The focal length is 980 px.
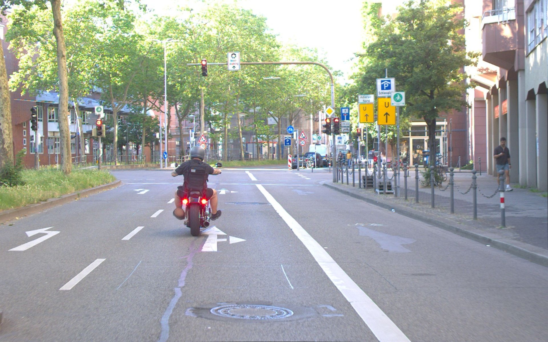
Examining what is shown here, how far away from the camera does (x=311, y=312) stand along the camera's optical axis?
9571 mm

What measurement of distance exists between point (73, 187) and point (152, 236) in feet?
49.2

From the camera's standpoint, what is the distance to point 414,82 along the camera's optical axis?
3640 centimetres

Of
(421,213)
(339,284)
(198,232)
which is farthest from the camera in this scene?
(421,213)

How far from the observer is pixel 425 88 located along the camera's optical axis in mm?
35867

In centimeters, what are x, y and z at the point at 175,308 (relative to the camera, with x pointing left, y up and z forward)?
(96, -139, 975)

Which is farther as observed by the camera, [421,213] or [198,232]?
[421,213]

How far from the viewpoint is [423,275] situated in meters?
12.6

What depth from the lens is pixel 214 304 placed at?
32.6 feet

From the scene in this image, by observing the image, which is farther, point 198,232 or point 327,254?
point 198,232

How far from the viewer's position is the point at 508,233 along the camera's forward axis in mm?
17603

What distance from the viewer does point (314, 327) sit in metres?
8.76

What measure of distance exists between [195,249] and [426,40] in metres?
21.6

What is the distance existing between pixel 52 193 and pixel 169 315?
18.8m

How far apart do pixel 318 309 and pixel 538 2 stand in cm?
2600

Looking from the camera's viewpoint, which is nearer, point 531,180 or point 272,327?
point 272,327

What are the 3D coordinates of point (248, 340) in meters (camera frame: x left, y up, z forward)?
(0.20, -1.43, 8.15)

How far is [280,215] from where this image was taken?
24.6 m

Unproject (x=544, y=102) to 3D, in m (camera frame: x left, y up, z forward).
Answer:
(-9.57, 2.26, 34.36)

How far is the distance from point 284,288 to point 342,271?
182 centimetres

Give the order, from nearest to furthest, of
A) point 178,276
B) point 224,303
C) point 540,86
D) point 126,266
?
point 224,303 → point 178,276 → point 126,266 → point 540,86

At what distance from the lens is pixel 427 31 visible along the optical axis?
36489mm

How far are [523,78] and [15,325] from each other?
33.7 meters
